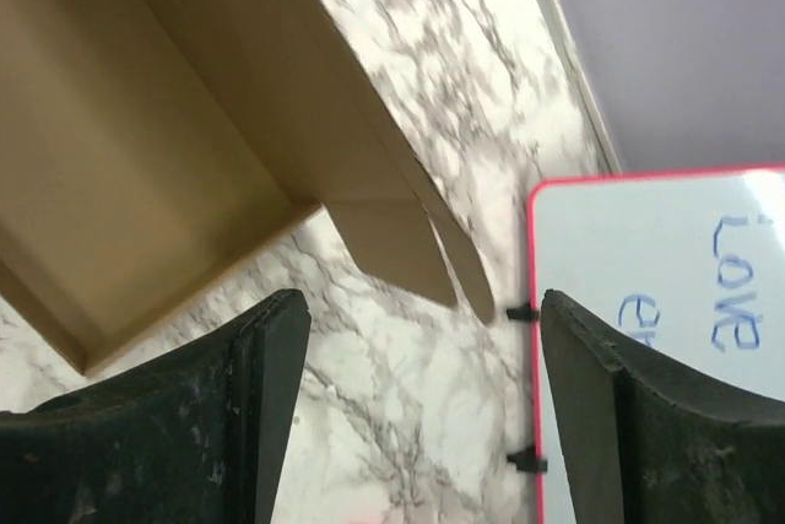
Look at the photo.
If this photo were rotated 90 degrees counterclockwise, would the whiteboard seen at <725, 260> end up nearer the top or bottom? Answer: top
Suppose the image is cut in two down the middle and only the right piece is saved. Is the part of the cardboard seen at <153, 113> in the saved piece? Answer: no
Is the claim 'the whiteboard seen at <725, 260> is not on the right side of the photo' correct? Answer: no
